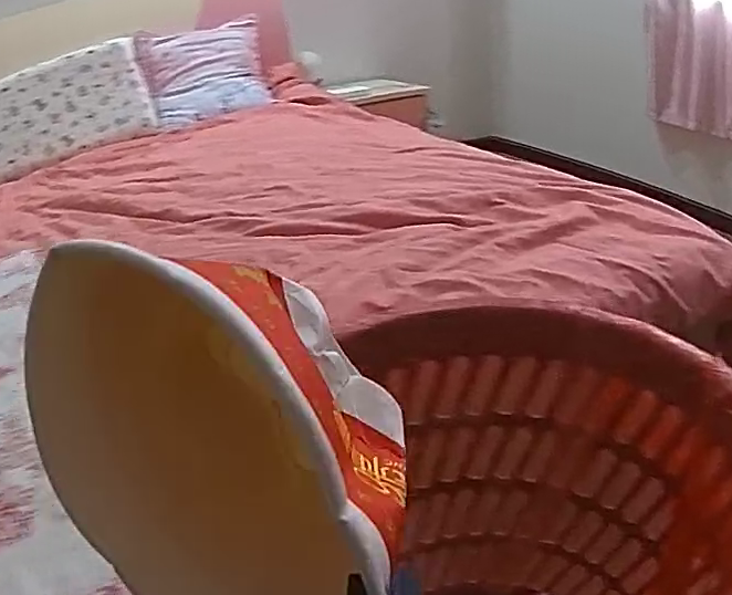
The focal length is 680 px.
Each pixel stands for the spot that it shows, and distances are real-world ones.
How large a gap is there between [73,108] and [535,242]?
1.707 meters

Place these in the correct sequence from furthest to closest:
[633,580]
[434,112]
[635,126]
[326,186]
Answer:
1. [434,112]
2. [635,126]
3. [326,186]
4. [633,580]

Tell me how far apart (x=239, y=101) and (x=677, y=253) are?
5.631 ft

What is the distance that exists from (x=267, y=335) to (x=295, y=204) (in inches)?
52.50

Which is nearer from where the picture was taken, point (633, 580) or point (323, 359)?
point (323, 359)

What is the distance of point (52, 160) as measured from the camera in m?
2.053

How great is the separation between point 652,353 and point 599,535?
13.9 cm

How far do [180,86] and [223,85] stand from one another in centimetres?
15.5

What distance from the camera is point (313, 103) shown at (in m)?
2.335

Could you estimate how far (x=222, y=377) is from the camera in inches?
4.45

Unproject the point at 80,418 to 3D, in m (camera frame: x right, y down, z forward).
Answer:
(-0.052, 0.020, 0.114)

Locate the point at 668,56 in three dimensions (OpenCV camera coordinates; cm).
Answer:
(115.2, -99.2, 237.5)

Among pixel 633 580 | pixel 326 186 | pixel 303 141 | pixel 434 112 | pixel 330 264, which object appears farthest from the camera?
pixel 434 112

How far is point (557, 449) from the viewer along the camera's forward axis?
408 mm

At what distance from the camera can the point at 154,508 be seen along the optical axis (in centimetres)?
11.7

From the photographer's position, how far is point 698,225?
46.99 inches

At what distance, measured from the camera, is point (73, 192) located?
5.680 feet

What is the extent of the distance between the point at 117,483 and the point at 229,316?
0.141 ft

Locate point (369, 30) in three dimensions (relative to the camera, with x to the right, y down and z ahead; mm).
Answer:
(11, -1215, 2913)

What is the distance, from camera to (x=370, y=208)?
1.325m

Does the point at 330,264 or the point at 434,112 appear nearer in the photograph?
the point at 330,264

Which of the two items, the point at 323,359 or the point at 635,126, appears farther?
the point at 635,126

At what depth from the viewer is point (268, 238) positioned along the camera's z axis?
1249mm
